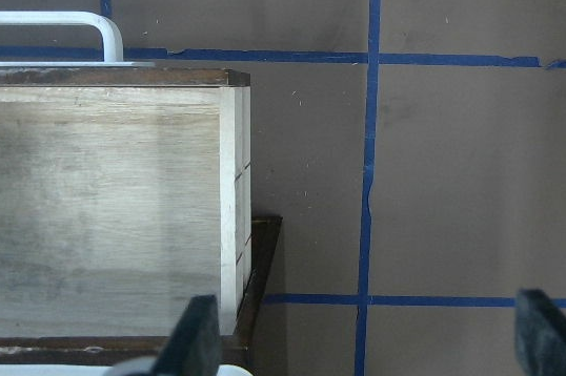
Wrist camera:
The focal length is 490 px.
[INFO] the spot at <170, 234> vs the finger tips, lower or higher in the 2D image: Higher.
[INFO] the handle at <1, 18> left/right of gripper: Left.
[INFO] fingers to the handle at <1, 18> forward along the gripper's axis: 0.143 m.
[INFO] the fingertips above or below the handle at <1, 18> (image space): Below.
